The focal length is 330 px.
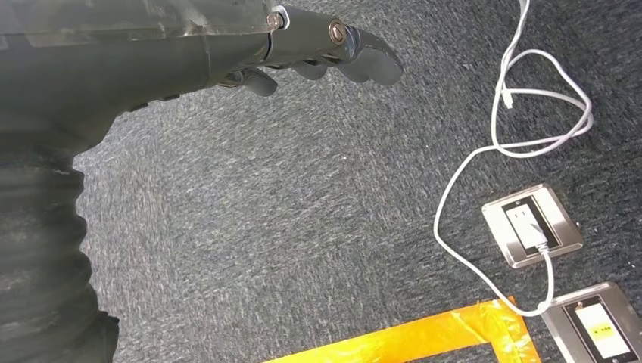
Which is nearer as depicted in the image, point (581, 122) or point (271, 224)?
point (581, 122)

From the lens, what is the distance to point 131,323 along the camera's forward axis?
838 millimetres

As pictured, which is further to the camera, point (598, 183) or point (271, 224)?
point (271, 224)

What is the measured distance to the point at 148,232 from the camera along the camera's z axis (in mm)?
895

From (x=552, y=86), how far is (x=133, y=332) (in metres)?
1.082

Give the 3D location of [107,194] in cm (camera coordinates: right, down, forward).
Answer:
(-67.0, 3.2, 100.5)

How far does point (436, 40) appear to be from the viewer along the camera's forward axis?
0.692 m

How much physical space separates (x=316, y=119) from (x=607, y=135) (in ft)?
1.783

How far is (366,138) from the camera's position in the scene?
2.305ft

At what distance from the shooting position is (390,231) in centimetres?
63.2

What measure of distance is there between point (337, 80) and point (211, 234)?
19.05 inches

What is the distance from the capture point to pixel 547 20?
610 mm

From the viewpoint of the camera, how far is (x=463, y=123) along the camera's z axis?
627 millimetres

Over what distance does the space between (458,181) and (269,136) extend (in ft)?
1.482

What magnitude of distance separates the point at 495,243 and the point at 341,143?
0.361m

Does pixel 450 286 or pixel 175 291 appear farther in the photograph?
pixel 175 291

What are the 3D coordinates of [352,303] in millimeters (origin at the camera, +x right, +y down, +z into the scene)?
(57, 230, 628)

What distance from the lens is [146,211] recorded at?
91.9 centimetres

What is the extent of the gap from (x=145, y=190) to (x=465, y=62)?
891 millimetres

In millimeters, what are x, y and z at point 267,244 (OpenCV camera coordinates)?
(-124, 136, 737)

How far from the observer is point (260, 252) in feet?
2.423
